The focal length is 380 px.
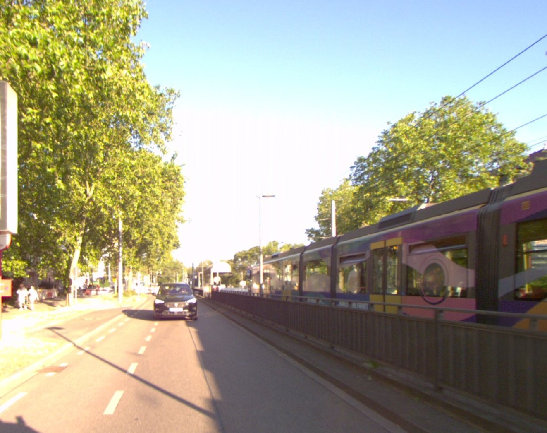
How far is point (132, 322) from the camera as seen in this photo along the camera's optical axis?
14998 millimetres

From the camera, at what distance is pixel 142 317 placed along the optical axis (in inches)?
678

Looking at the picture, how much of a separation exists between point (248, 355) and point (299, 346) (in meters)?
1.13

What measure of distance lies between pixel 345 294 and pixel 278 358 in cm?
539

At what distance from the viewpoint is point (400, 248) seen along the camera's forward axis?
10302mm

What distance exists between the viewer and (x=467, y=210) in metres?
8.71

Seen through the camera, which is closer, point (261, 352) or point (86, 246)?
point (261, 352)

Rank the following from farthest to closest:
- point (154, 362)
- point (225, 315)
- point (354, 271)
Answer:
point (225, 315)
point (354, 271)
point (154, 362)

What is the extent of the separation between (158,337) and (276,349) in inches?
163

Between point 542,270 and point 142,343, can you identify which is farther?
point 142,343

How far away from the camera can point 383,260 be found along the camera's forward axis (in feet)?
36.3

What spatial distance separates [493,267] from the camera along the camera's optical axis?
25.0 ft

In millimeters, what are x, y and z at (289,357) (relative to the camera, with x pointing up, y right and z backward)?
(-2851, 286, -7589)

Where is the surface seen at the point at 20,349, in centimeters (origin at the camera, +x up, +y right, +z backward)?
(-310, -606, -755)

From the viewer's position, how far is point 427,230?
9.42 metres

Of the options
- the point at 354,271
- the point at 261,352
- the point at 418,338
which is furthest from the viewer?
the point at 354,271

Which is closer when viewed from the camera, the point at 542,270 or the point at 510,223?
the point at 542,270

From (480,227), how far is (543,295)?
176 centimetres

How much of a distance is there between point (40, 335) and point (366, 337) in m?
9.69

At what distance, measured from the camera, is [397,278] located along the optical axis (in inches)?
403

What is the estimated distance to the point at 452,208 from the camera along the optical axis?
912cm

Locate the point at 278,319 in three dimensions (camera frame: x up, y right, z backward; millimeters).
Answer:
(-2841, 71, -10468)

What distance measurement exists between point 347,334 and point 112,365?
4.56m
